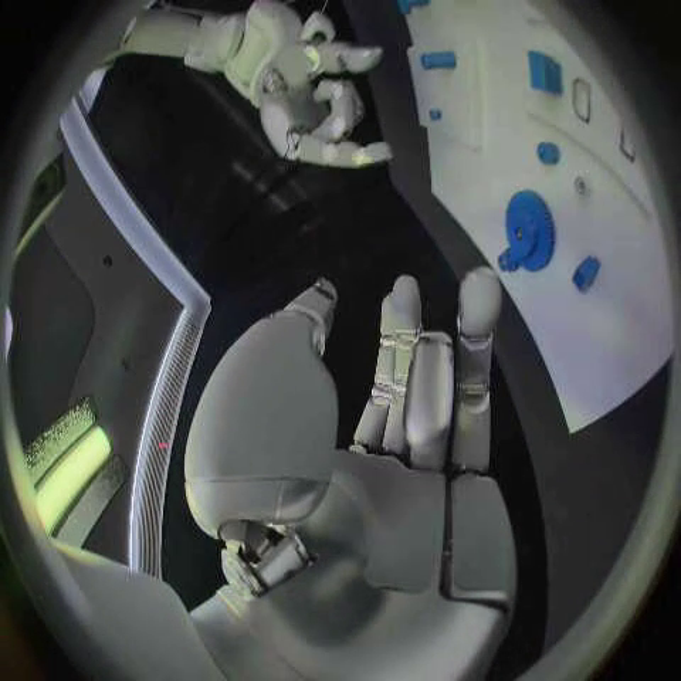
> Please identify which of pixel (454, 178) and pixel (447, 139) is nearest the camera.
Pixel (447, 139)
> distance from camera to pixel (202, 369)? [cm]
115.8 centimetres
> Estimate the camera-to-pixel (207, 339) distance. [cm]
128.7 centimetres
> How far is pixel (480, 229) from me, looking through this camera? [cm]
20.4 centimetres
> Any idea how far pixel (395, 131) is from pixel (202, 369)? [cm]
150.9 centimetres
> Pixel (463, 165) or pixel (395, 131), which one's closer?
Pixel (463, 165)
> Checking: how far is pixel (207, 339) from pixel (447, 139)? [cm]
164.2 centimetres
